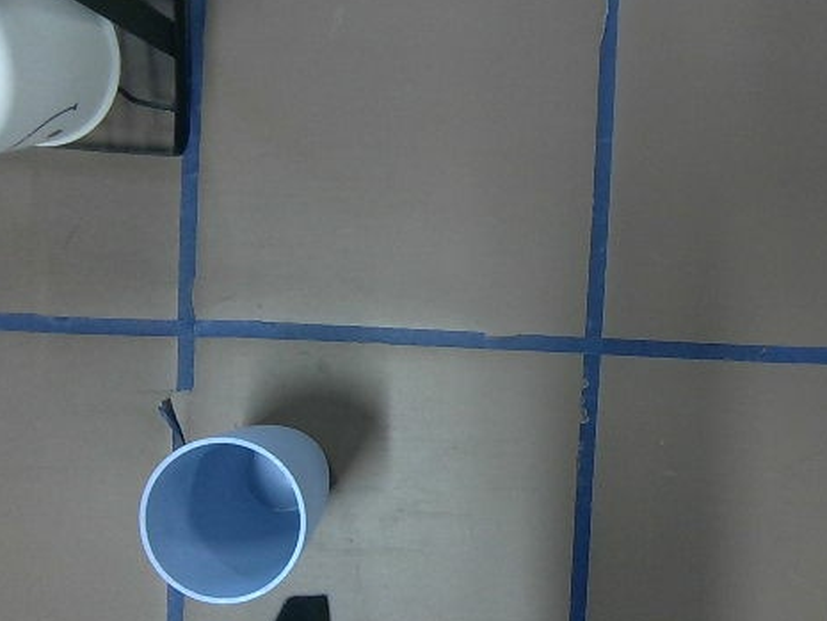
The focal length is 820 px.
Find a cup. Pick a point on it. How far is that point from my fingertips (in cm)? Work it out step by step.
Where the fingertips would meet: pixel (575, 615), depth ≈ 16.0 cm
Cup: pixel (232, 504), depth ≈ 46.6 cm
Forward = object depth - fingertip depth = 46.6 - 16.0 = 30.6 cm
Right of the fingertips ≈ -17.2 cm
Down from the fingertips ≈ 4.9 cm
Total distance = sqrt(forward^2 + right^2 + down^2) = sqrt(30.6^2 + (-17.2)^2 + 4.9^2) = 35.4 cm
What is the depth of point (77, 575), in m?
0.490
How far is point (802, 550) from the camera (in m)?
0.492
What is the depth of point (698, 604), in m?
0.493
